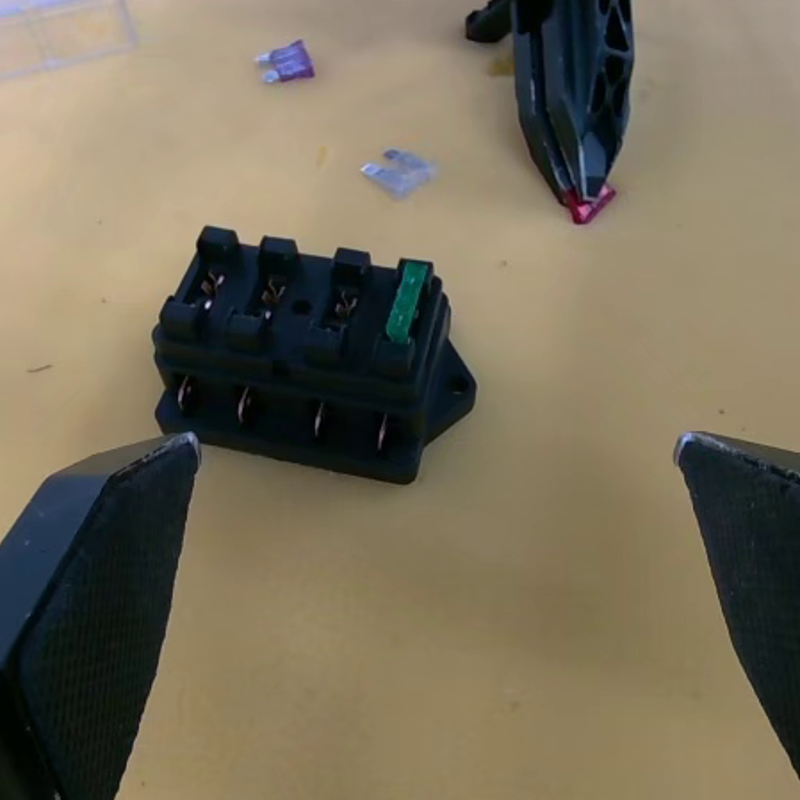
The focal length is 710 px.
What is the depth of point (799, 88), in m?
0.25
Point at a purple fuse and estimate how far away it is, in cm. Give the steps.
Location: (284, 61)
Edge pixels: (260, 69), (311, 57)
Apparent span = √((311 - 260)² + (69 - 57)²) = 52 px
Actual span ≈ 2.0 cm
Distance = focal length × actual span / apparent span = 710 × 2.0 / 52 = 27.3 cm
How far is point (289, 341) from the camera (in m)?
0.15
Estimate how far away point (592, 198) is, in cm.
21.2
